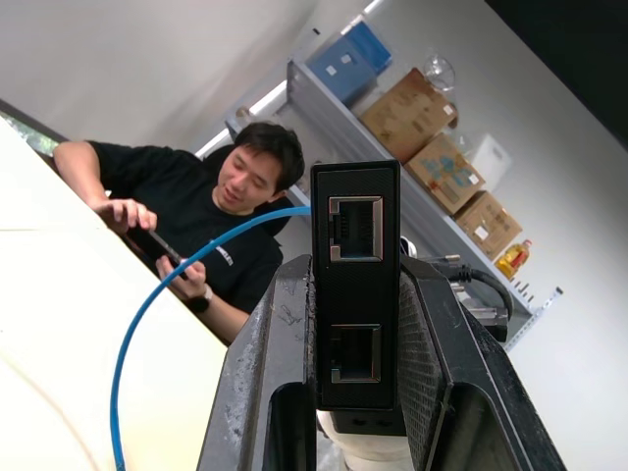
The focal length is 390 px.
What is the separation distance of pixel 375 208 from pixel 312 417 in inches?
1.87

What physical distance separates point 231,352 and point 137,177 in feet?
3.35

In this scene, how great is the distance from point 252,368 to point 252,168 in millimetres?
949

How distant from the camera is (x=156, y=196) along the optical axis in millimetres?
987

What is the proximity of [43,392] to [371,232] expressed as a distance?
300 millimetres

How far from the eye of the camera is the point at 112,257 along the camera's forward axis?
0.60 m

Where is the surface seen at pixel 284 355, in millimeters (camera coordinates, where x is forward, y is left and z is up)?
(64, 5, -20)

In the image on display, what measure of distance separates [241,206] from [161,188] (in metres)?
0.21

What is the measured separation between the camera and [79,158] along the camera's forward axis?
0.83m

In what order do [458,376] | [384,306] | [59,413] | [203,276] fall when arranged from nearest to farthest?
[458,376] → [384,306] → [59,413] → [203,276]

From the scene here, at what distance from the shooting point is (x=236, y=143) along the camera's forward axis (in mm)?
1007

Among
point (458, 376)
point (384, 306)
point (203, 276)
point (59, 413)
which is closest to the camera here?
point (458, 376)

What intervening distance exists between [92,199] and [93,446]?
0.61 metres

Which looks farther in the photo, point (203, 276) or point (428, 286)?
point (203, 276)

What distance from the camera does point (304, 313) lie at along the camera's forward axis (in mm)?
72

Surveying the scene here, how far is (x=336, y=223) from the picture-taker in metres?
0.09

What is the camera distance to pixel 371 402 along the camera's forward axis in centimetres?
9.2

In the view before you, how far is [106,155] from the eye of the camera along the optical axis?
907 millimetres

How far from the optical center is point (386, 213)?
0.09m

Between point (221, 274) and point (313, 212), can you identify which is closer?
point (313, 212)

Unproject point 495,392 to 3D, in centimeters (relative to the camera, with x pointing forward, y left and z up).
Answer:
(5.8, -2.8, -2.4)

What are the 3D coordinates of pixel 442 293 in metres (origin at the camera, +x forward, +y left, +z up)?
(0.077, -0.025, -0.011)
